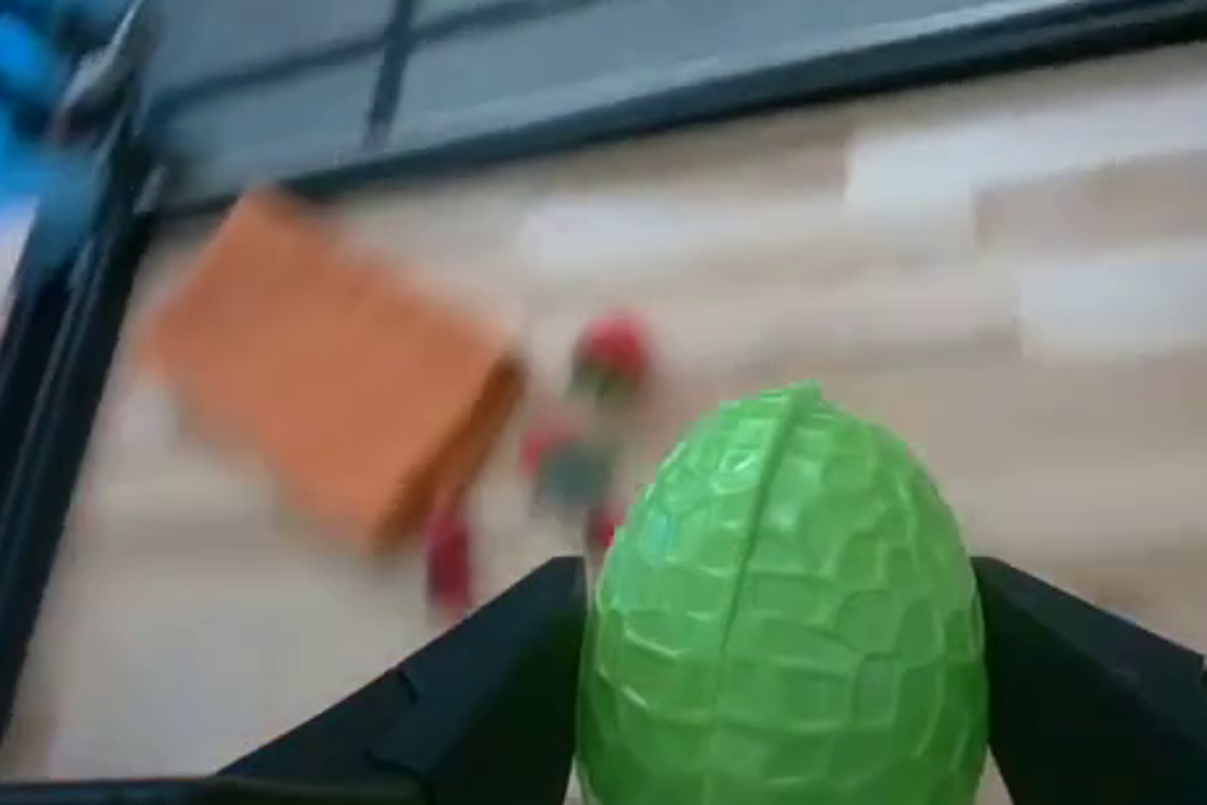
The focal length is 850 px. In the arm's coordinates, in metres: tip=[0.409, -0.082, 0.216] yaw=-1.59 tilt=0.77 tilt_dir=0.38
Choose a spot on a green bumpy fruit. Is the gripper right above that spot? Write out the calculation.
Green bumpy fruit: at (785, 633)
Going straight down, the gripper lands at: (796, 593)
Gap right in the picture ≈ 0.006 m
Gap up in the picture ≈ -0.008 m
Picture right, in the arm's axes = (cos(yaw), sin(yaw)) = (cos(-1.59), sin(-1.59)) = (-0.019, -1.000)
Picture up, in the arm's axes = (-sin(yaw), cos(yaw)) = (1.000, -0.019)
Move = gap right · picture right + gap up · picture up = 0.006 · (-0.019, -1.000) + (-0.008) · (1.000, -0.019) = (-0.008, -0.006) m
Target = tip + move = (0.409, -0.082) + (-0.008, -0.006) = (0.401, -0.088) m
Length of the move = √((-0.008)² + (-0.006)²) = 0.010 m
Lined up (within 0.02 m)? 0.010 < 0.02, so yes
